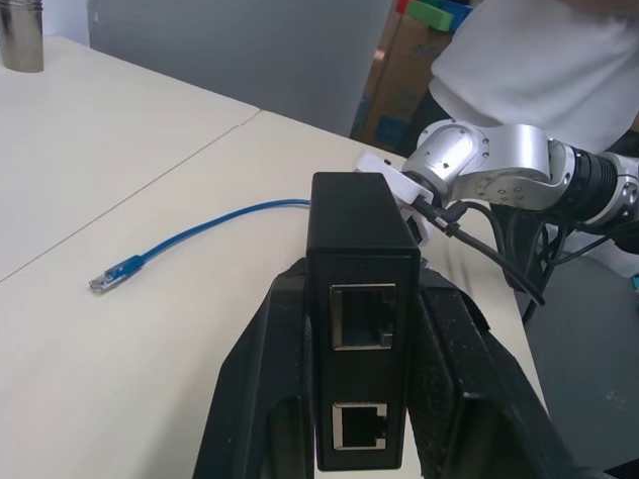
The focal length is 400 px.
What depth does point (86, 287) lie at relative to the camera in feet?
0.876

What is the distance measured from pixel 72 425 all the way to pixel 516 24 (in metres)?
0.807

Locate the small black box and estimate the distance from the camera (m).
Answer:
[360,318], 0.074 m

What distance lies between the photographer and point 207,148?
0.478 metres

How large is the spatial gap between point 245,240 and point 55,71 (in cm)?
39.9

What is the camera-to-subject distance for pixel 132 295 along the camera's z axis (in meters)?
0.273

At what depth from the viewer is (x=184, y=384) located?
0.233 metres

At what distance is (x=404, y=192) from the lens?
0.296 metres

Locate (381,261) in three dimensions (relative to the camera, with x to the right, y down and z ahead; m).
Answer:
(0.011, 0.004, 0.071)

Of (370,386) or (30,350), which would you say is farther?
(30,350)

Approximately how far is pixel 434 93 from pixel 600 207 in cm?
53.1

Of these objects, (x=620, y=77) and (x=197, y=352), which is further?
(x=620, y=77)

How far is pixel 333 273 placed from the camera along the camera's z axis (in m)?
0.071

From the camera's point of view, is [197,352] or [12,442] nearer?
[12,442]

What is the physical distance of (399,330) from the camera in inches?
2.92

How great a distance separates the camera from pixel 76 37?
0.705 m

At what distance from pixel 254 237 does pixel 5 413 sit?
0.213m

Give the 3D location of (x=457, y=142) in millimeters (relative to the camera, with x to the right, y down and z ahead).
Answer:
(108, -76, 311)
